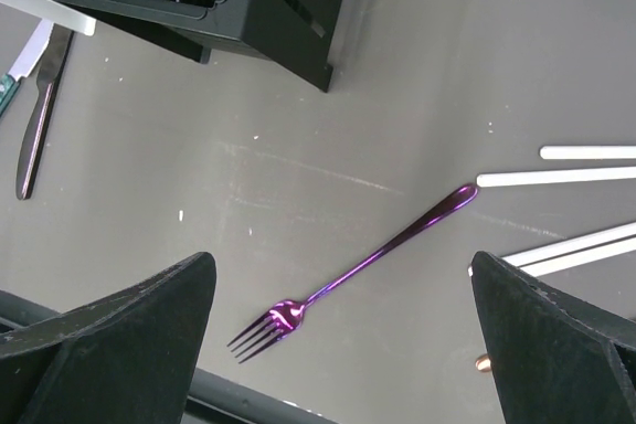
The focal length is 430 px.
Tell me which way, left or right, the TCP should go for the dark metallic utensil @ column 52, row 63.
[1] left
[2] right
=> 1
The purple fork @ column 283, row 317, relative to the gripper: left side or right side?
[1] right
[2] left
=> 2
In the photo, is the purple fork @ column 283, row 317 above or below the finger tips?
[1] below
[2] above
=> 1
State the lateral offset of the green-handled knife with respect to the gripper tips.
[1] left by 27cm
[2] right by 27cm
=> 1
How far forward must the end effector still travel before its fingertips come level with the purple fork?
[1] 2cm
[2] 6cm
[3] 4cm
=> 2
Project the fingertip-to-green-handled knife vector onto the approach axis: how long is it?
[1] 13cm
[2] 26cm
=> 2
